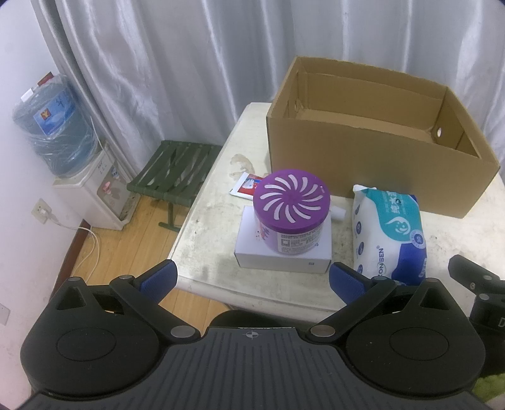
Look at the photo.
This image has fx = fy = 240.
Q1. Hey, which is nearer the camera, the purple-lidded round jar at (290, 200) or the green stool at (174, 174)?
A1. the purple-lidded round jar

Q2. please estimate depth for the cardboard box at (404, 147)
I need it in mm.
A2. approximately 250 millimeters

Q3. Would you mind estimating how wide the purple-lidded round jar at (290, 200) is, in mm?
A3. approximately 66 millimeters

